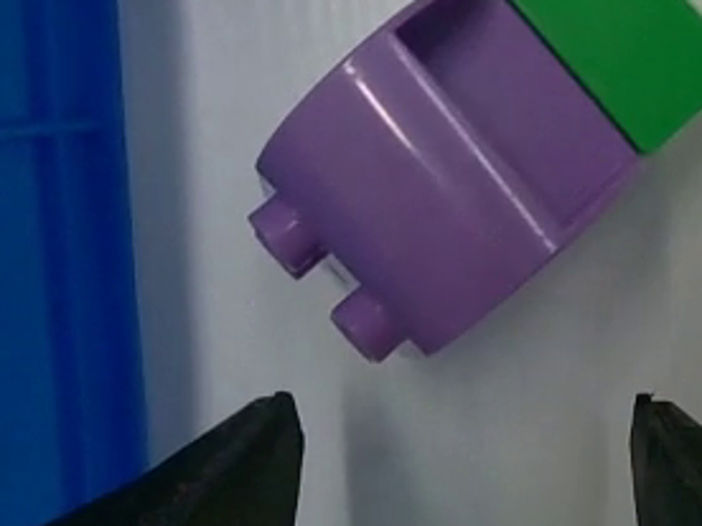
Given the purple brick @ <436, 202> and the point at <161, 41>, the farther one from the lens is the point at <161, 41>.
From the look of it, the point at <253, 458> is 13.0 cm from the camera.
The camera's distance to the point at <77, 64> comes out to 16.9 cm.
Of the point at <352, 463> and the point at <459, 151>, the camera is farther from the point at <352, 463>.
The distance from the camera to the point at <263, 3> is 17.4 cm.
